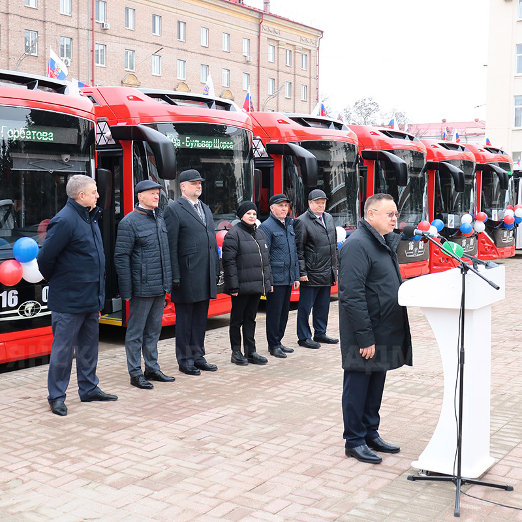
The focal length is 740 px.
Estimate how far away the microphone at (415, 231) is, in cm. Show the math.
Edge pixels: (403, 232), (436, 231)
Actual size parallel to the image plane ~ 19.9 cm
Size in the image = sqrt((436 - 403)**2 + (232 - 231)**2) = 33 px
Depth = focal length * actual size / size in the image = 740 * 19.9 / 33 = 446.2 cm
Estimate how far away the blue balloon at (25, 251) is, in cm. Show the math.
Edge pixels: (12, 249), (39, 249)
Actual size parallel to the image plane ~ 25.5 cm
Size in the image = 39 - 12 = 27 px
Depth = focal length * actual size / size in the image = 740 * 25.5 / 27 = 698.9 cm
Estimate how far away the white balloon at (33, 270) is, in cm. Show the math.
Edge pixels: (28, 262), (35, 283)
Actual size parallel to the image plane ~ 21.8 cm
Size in the image = sqrt((35 - 28)**2 + (283 - 262)**2) = 22 px
Depth = focal length * actual size / size in the image = 740 * 21.8 / 22 = 733.3 cm
